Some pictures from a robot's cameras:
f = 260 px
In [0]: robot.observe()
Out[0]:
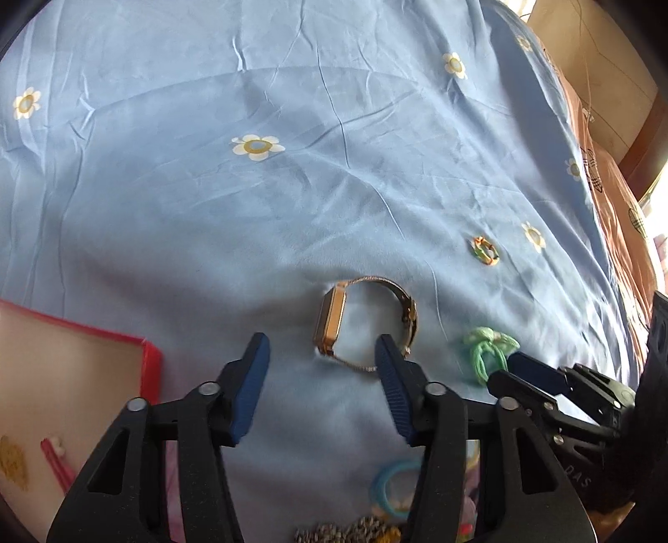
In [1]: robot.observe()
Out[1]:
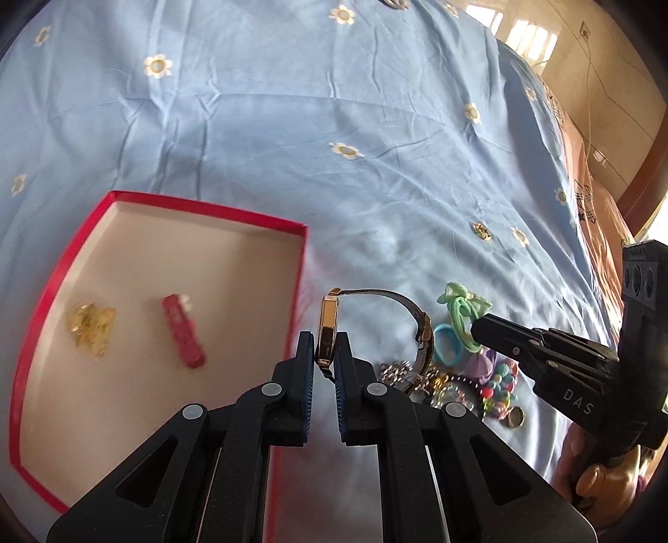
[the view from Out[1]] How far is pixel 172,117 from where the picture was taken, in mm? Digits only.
280
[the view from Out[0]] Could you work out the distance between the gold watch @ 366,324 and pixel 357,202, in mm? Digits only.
94
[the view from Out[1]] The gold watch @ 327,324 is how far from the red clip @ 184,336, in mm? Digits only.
108
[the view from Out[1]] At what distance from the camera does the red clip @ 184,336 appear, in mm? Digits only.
157
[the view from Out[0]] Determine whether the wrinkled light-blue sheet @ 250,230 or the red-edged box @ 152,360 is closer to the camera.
red-edged box
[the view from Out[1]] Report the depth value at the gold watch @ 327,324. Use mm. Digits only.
115
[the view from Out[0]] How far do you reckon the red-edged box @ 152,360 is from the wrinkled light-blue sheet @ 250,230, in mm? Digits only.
99
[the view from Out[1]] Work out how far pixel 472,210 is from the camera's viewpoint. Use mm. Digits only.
345
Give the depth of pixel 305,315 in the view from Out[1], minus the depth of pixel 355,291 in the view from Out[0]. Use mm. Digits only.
44
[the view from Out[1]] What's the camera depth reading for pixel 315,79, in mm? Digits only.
329
